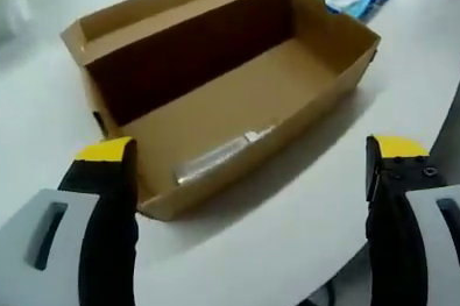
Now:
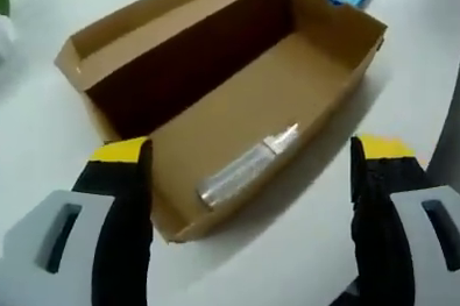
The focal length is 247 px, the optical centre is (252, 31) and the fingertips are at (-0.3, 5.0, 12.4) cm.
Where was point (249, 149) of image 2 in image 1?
[231, 141]
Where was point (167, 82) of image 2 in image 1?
[163, 69]
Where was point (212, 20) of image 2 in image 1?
[211, 16]
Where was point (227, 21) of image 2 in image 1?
[225, 19]
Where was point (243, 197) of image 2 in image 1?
[216, 181]
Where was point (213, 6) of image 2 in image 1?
[214, 3]
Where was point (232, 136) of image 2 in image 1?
[217, 127]
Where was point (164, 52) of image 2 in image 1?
[163, 40]
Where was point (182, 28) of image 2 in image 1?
[181, 20]
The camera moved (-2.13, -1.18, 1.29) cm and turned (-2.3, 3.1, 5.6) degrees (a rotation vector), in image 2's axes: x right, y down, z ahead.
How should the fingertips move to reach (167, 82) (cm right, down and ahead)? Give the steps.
In image 1: (163, 69)
Lens distortion: small
Without the rotation = (163, 69) rotated by (2.3, -3.1, -5.6) degrees = (152, 69)
Shift in x = 152 - 167 = -15 px
Pixels from centre = 152 - 252 = -100 px
Depth = (focal length × move right - pixels from centre × move ahead) / shift = (247 × (-2.13) - (-100) × 1.29) / (-15) = (-526.11 - (-129)) / (-15) = -397.11 / (-15) = 26.5 cm
Right of the camera ≈ -9.7 cm
Down from the camera ≈ 5.7 cm
Offset = (right, down, depth) - fingertips = (-9.7, 5.7, 26.5) - (-0.3, 5.0, 12.4) = (-9.4, 0.7, 14.1) cm
Between the fingers? no
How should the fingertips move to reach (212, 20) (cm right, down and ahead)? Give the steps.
In image 1: (211, 16)
Lens distortion: small
Without the rotation = (211, 16) rotated by (2.3, -3.1, -5.6) degrees = (195, 11)
Shift in x = 195 - 212 = -17 px
Pixels from centre = 195 - 252 = -57 px
Depth = (focal length × move right - pixels from centre × move ahead) / shift = (247 × (-2.13) - (-57) × 1.29) / (-17) = (-526.11 - (-73.53)) / (-17) = -452.58 / (-17) = 26.6 cm
Right of the camera = (x - centre x) × depth / focal length = (212 - 252) × 26.6 / 247 = -4.3 cm
Down from the camera = (y - centre y) × depth / focal length = (20 - 31) × 26.6 / 247 = -1.2 cm
Offset = (right, down, depth) - fingertips = (-4.3, -1.2, 26.6) - (-0.3, 5.0, 12.4) = (-4.0, -6.2, 14.2) cm
Between the fingers? no
